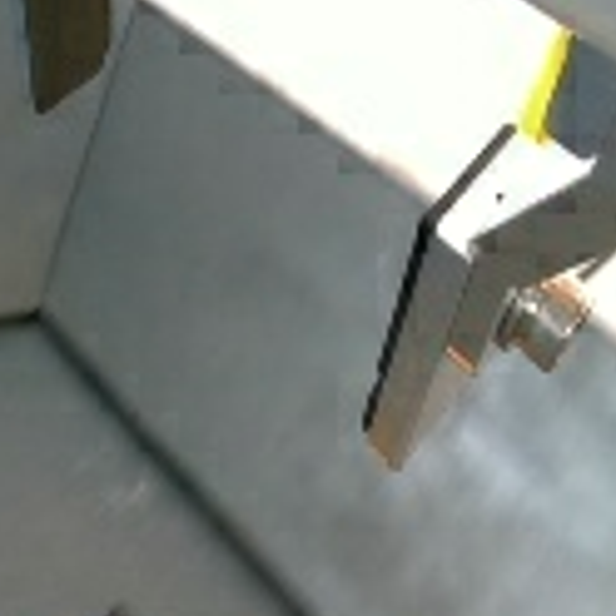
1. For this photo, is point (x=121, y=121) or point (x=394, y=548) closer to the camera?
That's point (x=394, y=548).
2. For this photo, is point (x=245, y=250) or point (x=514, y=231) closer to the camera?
That's point (x=514, y=231).
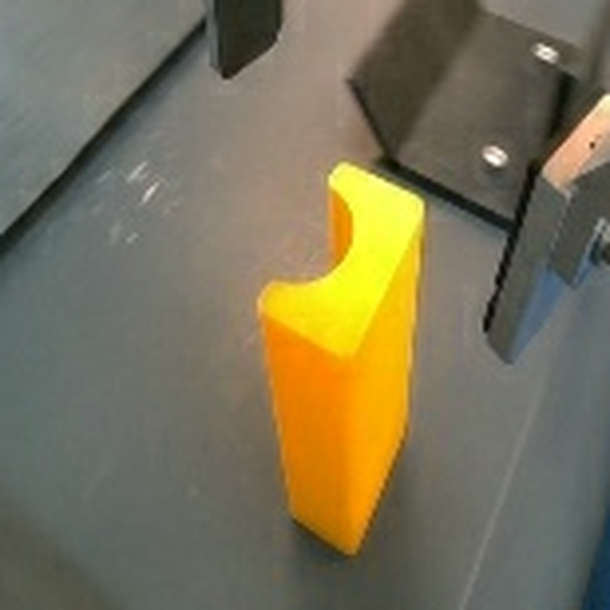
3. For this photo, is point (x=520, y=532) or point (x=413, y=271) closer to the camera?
That's point (x=413, y=271).
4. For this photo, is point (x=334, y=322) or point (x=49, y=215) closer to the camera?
That's point (x=334, y=322).
